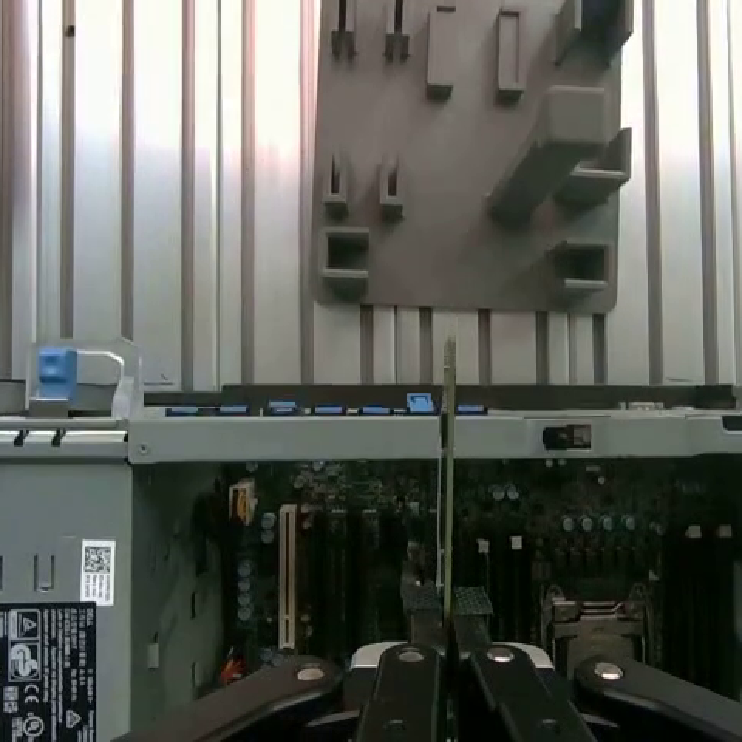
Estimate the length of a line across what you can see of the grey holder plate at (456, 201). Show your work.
Actual size ≈ 20.2 cm
Edge pixels: (316, 147), (629, 157)
Size in pixels = √((629 - 316)² + (157 - 147)²) = 313 px
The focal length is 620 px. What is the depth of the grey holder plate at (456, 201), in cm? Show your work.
Depth = focal length · actual size / size in pixels = 620 · 20.2 / 313 = 40.0 cm
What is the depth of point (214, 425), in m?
0.238
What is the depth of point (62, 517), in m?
0.238
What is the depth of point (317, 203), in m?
0.407
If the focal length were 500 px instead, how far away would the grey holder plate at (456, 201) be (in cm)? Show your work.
Depth = focal length · actual size / size in pixels = 500 · 20.2 / 313 = 32.3 cm
